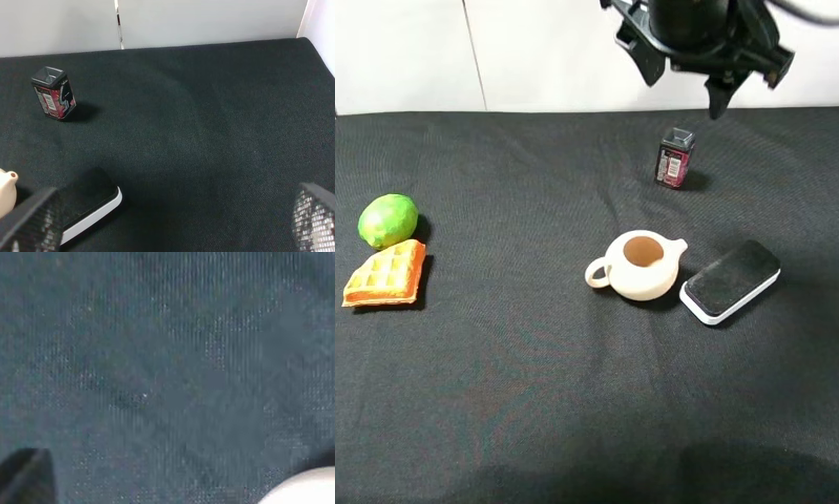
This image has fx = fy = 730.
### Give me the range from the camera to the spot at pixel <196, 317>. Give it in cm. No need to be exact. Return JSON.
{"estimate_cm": 34}

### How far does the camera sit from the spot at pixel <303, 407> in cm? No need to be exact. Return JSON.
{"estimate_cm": 33}

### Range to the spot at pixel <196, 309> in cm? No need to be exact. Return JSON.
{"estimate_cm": 34}

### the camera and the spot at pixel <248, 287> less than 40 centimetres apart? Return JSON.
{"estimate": true}

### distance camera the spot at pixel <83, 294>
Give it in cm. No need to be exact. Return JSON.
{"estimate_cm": 35}

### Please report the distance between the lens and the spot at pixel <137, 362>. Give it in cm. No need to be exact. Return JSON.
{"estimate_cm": 34}

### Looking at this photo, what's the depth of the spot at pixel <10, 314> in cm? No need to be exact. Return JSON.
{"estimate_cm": 35}

